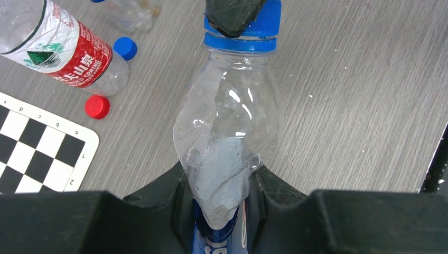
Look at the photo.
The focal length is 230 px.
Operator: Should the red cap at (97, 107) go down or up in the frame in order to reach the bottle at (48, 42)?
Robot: Up
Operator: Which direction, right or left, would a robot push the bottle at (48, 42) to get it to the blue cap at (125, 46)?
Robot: Right
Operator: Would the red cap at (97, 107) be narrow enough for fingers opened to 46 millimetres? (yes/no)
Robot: Yes
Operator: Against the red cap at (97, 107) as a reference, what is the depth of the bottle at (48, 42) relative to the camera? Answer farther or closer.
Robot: Closer
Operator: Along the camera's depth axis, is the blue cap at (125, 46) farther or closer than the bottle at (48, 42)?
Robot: Farther
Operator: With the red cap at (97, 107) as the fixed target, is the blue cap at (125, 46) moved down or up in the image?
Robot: Down
